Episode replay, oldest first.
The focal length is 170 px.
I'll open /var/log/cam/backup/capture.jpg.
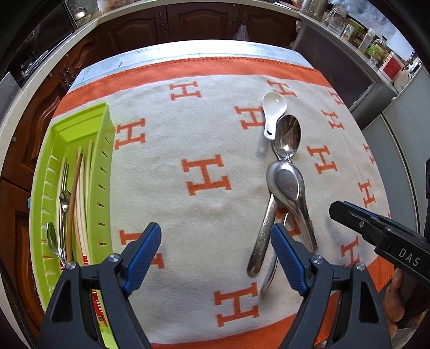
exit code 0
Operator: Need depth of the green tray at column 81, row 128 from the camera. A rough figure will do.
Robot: 18cm
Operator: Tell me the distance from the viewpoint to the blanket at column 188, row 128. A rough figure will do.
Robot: 21cm
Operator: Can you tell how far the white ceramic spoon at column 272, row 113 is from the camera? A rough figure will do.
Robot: 22cm
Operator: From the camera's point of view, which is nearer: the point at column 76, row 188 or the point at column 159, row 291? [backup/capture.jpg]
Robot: the point at column 159, row 291
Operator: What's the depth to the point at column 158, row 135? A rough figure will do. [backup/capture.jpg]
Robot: 20cm
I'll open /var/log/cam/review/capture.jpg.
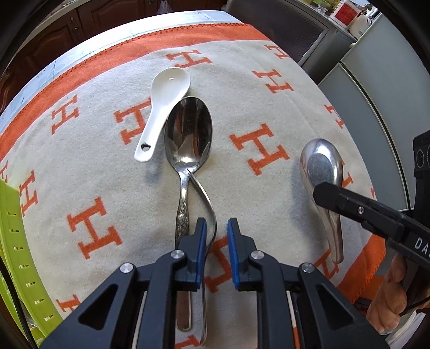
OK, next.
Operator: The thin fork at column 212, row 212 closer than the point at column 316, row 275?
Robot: no
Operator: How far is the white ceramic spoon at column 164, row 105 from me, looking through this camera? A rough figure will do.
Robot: 14cm
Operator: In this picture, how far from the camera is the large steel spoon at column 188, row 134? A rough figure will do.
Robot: 13cm
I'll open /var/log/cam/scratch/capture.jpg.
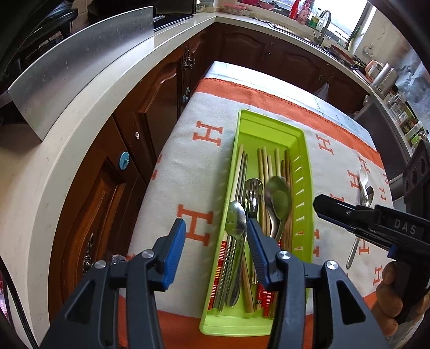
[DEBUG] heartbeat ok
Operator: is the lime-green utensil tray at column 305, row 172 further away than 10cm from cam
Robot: yes
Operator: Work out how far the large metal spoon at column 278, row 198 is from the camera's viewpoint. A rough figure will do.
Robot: 20cm
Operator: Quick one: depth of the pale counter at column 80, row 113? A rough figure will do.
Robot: 14cm
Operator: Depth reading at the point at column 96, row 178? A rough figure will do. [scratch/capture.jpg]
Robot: 23cm
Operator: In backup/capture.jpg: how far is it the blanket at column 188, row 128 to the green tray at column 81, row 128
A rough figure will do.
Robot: 17cm
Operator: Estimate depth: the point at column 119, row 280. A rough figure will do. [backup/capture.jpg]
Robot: 6cm
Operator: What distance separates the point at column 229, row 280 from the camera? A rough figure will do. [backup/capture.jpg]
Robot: 15cm
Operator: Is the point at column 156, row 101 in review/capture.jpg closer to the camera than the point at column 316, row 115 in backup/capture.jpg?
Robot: yes
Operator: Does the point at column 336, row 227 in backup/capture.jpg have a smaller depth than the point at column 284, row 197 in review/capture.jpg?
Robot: no
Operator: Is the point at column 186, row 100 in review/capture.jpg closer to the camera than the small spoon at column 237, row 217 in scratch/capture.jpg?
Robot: yes
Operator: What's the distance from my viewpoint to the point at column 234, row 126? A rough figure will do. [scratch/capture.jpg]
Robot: 28cm
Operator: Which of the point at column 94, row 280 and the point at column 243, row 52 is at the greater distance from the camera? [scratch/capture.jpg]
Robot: the point at column 243, row 52
